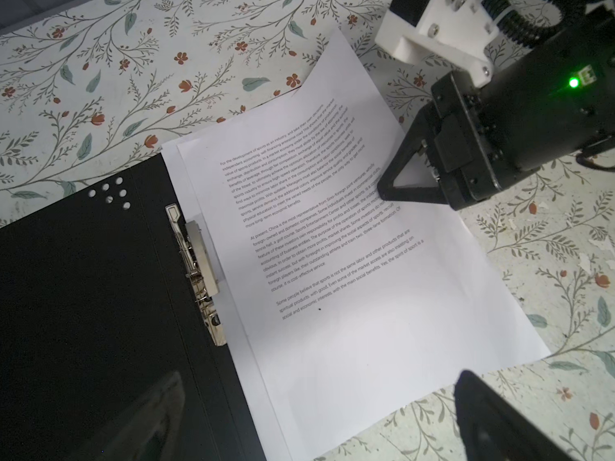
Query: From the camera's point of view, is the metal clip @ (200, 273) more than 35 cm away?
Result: no
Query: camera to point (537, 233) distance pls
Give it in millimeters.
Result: 252 mm
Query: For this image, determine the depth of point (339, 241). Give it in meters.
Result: 0.263 m
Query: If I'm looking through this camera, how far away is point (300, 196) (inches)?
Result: 10.9 in
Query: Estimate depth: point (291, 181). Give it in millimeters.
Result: 283 mm
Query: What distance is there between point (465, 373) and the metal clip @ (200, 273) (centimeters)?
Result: 22.5 cm
